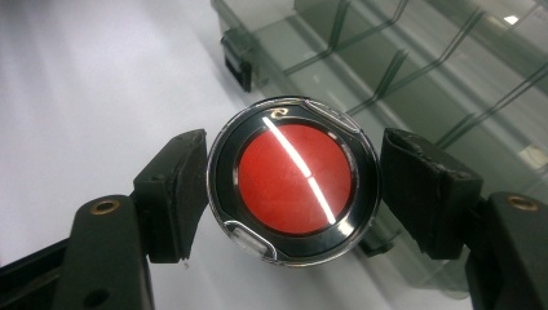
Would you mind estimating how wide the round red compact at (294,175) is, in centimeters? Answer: Approx. 5.5 centimeters.
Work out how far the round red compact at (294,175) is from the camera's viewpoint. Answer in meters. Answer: Approx. 0.090 meters.
